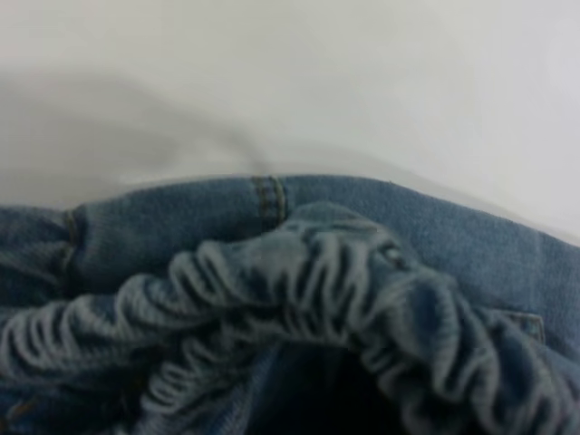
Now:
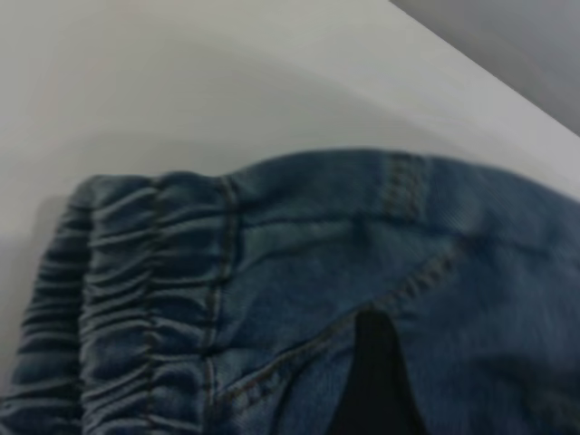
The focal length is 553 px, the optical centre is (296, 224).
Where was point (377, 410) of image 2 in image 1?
on the gripper
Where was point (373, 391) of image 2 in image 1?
on the gripper
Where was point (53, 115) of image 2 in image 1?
out of view
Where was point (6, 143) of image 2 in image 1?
out of view
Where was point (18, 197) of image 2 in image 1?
out of view
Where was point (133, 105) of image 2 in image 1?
out of view
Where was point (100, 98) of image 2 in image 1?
out of view
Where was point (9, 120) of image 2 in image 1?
out of view
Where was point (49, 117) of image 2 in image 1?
out of view
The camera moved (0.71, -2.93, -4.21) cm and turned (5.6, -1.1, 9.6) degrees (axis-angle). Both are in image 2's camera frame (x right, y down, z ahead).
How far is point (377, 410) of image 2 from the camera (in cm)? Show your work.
Match in image 1: it moves with the camera, so can't triangulate
Depth by eye ≈ 8.7 cm
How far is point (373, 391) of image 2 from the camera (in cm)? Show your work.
Match in image 1: it moves with the camera, so can't triangulate
Depth by eye ≈ 9.3 cm
